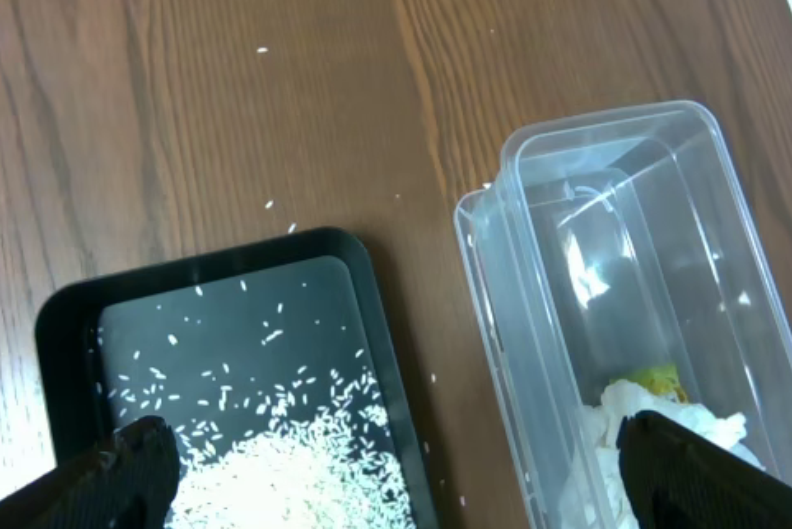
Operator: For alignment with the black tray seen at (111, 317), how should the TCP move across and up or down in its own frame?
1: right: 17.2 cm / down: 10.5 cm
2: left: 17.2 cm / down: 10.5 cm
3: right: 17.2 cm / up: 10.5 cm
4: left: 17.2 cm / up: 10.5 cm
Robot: 2: left: 17.2 cm / down: 10.5 cm
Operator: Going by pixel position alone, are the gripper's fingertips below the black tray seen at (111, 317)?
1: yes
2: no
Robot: 1: yes
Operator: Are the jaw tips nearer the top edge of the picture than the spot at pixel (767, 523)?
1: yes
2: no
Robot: 1: yes
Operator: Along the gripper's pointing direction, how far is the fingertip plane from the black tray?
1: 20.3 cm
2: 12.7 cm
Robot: 1: 20.3 cm
